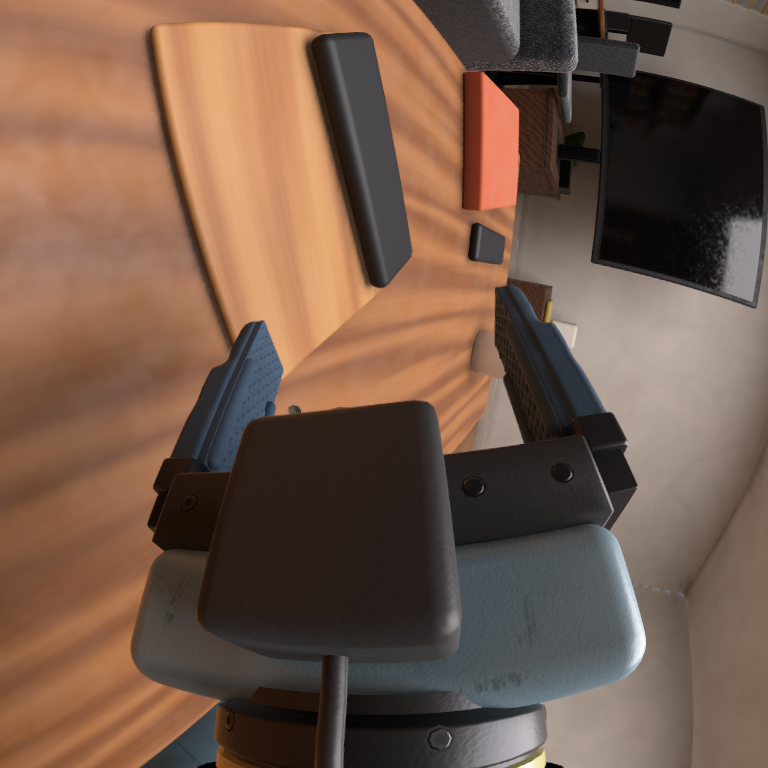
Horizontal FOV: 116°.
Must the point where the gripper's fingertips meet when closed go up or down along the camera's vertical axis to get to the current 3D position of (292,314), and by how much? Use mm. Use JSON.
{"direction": "up", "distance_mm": 21}

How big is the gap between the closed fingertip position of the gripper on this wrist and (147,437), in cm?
12.9

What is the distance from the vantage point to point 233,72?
0.134 m

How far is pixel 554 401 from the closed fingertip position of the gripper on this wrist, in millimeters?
83

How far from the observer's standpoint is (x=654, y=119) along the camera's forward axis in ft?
5.055

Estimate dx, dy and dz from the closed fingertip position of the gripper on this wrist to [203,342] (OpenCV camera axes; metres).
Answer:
(-0.095, 0.001, 0.029)

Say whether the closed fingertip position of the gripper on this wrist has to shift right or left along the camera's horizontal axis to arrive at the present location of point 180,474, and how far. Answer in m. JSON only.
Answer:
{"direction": "left", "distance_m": 0.048}

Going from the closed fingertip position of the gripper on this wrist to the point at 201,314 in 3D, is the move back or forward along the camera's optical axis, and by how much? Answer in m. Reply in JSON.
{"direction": "forward", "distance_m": 0.023}

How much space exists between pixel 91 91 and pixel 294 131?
0.399ft

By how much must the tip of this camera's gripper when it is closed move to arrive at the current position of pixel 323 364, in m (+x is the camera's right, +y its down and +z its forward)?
(-0.046, 0.008, 0.133)

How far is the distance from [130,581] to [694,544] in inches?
177.39

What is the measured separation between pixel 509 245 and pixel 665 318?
8.906 feet

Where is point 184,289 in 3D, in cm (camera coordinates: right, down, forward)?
(-9.9, -4.7, 16.6)

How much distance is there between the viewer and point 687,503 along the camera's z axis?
107.49 inches

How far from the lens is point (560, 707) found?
1984mm

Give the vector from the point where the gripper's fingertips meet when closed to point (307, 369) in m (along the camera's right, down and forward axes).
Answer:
(-0.055, 0.012, 0.117)

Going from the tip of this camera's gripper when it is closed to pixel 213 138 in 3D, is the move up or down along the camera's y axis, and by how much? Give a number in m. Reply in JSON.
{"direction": "up", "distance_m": 0.095}

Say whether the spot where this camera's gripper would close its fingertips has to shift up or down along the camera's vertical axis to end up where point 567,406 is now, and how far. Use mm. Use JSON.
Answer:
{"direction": "down", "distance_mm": 29}

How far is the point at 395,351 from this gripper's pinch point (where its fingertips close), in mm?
243

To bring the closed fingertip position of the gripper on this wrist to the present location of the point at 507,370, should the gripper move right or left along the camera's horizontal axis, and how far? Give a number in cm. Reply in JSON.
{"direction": "right", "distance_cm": 4.8}
